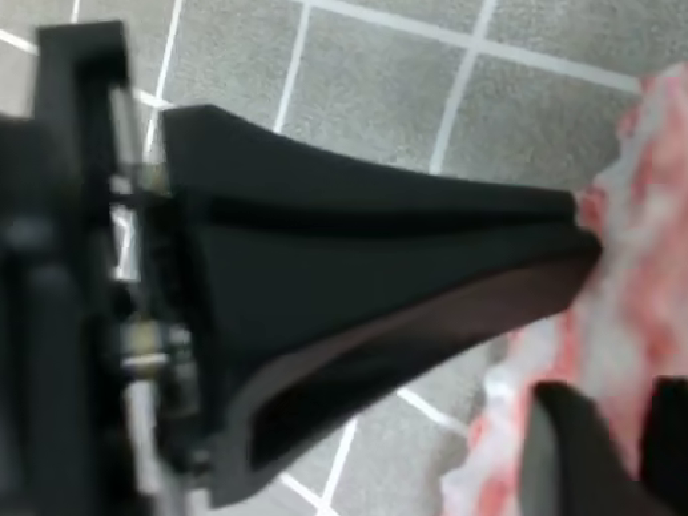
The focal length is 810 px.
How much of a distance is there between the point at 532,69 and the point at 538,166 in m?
0.019

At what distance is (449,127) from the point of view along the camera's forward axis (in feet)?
0.582

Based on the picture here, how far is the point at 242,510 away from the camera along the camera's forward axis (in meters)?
0.221

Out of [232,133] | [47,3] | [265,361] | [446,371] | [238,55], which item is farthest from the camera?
[47,3]

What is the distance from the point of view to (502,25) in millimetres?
169

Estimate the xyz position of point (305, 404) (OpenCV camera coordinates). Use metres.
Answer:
(-0.006, 0.024, 0.133)

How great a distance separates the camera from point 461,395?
178mm

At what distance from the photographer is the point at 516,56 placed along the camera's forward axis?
0.167 metres

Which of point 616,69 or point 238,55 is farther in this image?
point 238,55

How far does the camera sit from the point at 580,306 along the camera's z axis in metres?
0.157

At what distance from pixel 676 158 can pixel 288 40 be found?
0.324ft

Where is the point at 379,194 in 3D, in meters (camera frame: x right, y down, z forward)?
(0.006, -0.010, 0.130)

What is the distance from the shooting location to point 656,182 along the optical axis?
15.0 cm

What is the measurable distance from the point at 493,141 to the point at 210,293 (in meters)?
0.082

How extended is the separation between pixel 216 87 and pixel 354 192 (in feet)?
0.344

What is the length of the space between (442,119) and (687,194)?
0.175 feet

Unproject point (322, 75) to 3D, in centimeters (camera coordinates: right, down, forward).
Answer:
(-0.5, -4.5, 19.8)

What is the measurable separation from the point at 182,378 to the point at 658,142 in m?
0.095

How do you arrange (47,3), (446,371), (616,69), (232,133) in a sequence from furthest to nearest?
1. (47,3)
2. (446,371)
3. (616,69)
4. (232,133)

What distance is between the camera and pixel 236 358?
10.6cm

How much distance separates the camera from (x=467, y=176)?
175 millimetres

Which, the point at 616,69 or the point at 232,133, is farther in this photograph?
the point at 616,69

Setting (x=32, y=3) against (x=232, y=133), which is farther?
(x=32, y=3)
